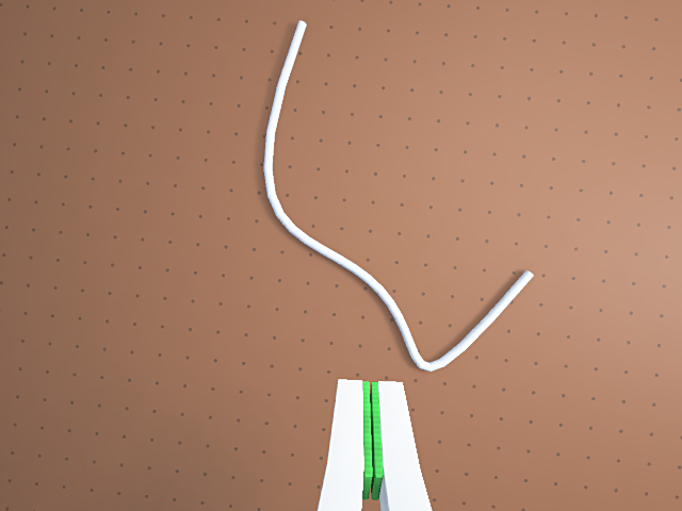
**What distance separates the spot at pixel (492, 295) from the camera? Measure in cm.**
30.7 cm from the camera.

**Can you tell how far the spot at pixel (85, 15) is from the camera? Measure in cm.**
Its depth is about 32.2 cm.

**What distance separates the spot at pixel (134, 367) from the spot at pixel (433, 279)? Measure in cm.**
The distance is about 24.9 cm.

